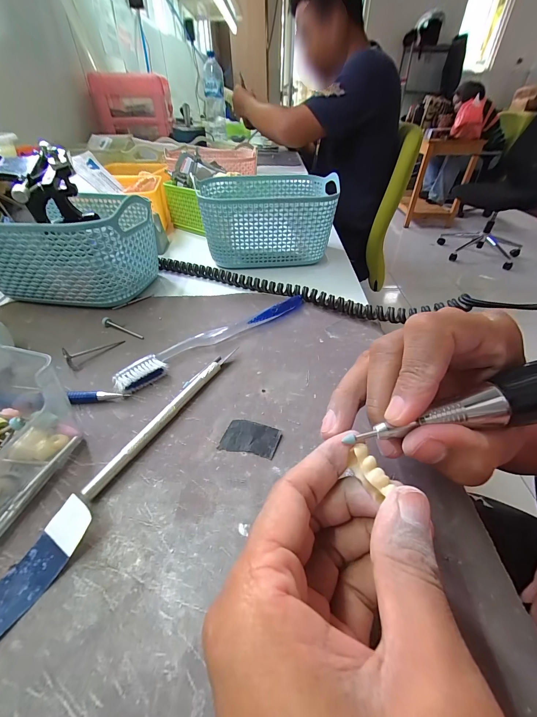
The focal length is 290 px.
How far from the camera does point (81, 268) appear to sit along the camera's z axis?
26.1 centimetres

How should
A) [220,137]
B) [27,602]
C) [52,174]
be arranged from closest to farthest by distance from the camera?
[27,602] → [52,174] → [220,137]

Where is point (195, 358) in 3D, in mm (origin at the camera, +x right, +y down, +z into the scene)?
(-61, 0, 241)

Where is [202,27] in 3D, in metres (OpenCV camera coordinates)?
(-0.424, -2.135, 1.882)

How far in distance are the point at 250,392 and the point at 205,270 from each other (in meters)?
0.197

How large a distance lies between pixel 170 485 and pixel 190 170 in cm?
45.1

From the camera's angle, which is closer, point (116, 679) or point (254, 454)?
point (116, 679)

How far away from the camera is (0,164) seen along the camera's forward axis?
0.798 ft

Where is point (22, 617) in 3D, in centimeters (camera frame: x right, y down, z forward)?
(-10.1, 10.6, 11.9)

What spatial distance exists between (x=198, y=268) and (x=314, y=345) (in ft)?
0.605

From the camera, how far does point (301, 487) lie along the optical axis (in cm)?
11.2

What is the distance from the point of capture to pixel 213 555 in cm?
13.6

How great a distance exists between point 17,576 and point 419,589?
0.164m

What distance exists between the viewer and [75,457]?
0.174 meters

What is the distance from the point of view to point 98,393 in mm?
203

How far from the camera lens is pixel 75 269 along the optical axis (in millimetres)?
262

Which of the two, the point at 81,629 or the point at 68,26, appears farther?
the point at 68,26

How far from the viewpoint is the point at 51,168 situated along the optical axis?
0.811ft

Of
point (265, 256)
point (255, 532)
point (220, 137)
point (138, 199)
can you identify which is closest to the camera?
point (255, 532)

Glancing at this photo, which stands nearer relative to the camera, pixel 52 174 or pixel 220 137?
pixel 52 174

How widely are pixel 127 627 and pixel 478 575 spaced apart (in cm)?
15.2

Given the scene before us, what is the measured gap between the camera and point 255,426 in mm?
188

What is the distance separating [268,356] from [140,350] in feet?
0.358
